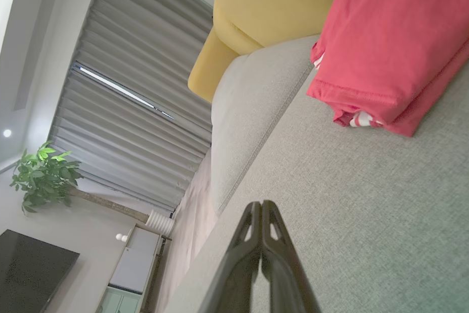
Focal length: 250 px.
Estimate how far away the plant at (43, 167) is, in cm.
299.1
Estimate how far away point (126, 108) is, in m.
3.40
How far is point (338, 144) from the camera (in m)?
0.23
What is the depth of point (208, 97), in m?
2.67
